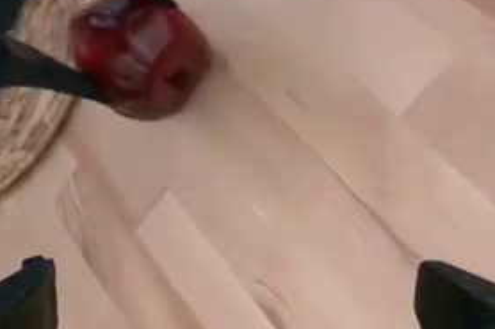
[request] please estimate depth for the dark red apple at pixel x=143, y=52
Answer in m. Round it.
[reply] It's 0.32 m away.
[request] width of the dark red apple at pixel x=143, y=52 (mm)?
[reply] I'd say 76 mm.
